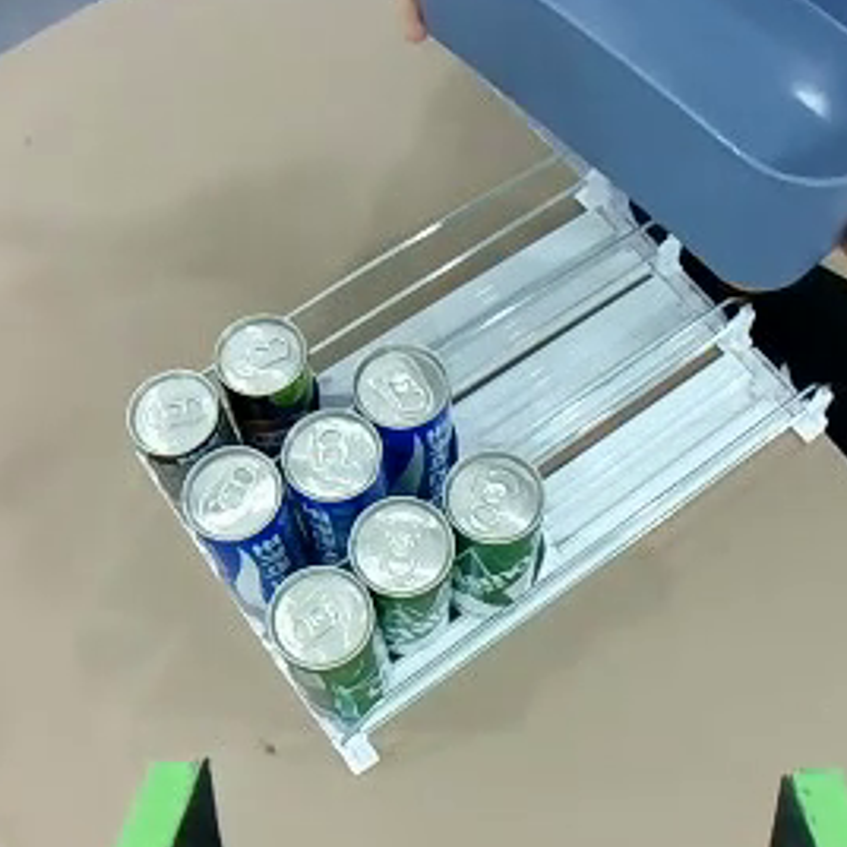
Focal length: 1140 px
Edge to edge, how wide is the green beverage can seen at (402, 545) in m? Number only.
0.045

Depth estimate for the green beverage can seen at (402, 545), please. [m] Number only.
0.555

